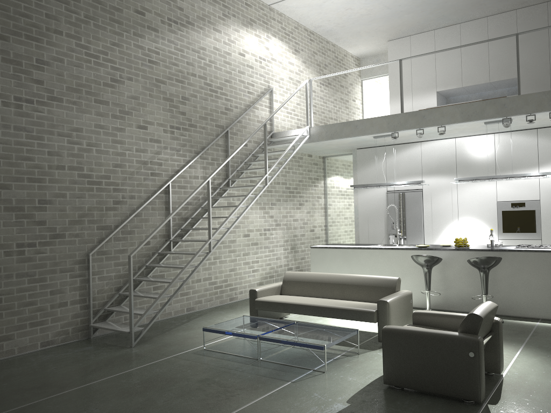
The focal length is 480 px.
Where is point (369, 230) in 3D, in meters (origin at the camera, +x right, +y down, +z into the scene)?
(2.03, 0.53, 10.27)

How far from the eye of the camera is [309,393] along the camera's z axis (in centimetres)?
415

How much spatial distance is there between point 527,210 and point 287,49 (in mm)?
5877

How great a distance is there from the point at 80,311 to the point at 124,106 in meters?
2.94

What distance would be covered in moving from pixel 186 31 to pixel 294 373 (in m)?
5.91

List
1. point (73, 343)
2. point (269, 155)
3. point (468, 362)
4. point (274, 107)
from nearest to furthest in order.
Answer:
1. point (468, 362)
2. point (73, 343)
3. point (269, 155)
4. point (274, 107)

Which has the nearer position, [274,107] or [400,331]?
[400,331]

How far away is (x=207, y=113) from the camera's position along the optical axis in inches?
330

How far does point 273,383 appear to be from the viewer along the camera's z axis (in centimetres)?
443

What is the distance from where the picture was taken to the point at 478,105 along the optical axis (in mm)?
7594

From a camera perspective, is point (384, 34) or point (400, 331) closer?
point (400, 331)

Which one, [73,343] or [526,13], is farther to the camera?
[526,13]

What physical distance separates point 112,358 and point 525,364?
4.39 meters

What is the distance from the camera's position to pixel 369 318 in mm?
5654

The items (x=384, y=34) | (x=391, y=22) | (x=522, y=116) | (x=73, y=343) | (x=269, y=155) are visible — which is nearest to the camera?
(x=73, y=343)

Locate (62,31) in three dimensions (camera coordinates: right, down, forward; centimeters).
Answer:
(-277, -227, 620)

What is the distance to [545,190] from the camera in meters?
8.36

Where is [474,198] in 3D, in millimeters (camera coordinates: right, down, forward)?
(3768, -148, 9042)

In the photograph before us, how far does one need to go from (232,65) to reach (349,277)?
4703 millimetres

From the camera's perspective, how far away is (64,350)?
19.0ft

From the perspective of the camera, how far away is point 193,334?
21.1ft

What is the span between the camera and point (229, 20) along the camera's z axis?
8.96m

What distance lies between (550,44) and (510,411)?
9.16 m
